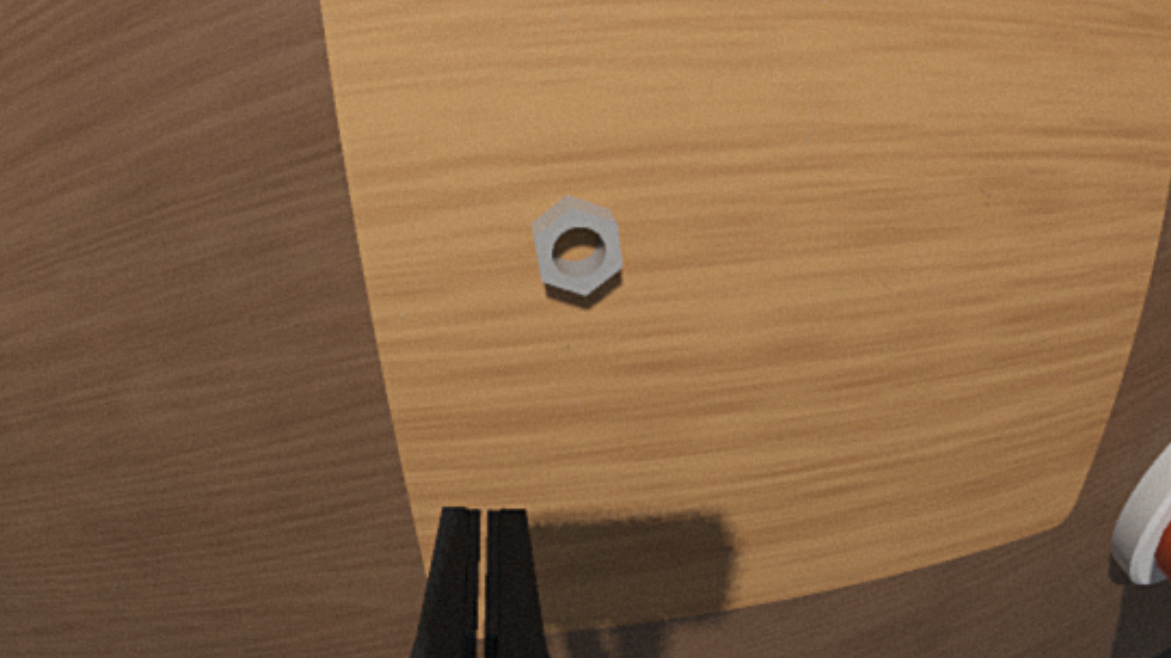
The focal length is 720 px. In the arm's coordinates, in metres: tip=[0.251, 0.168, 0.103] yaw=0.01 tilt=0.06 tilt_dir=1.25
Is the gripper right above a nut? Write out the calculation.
Nut: at (587, 267)
Spot straight below the gripper: (483, 332)
Gap right in the image ≈ 0.024 m
Gap up in the image ≈ 0.021 m
Image right, in the arm's axes = (cos(yaw), sin(yaw)) = (cos(0.01), sin(0.01)) = (1.000, 0.010)
Image up, in the arm's axes = (-sin(yaw), cos(yaw)) = (-0.010, 1.000)
Move = gap right * image right + gap up * image up = 0.024 * (1.000, 0.010) + 0.021 * (-0.010, 1.000) = (0.024, 0.021) m
Target = tip + move = (0.251, 0.168) + (0.024, 0.021) = (0.275, 0.189) m
Distance to move = sqrt(0.024^2 + 0.021^2) = 0.032 m
Lined up (within 0.02 m)? 0.032 >= 0.02, so no
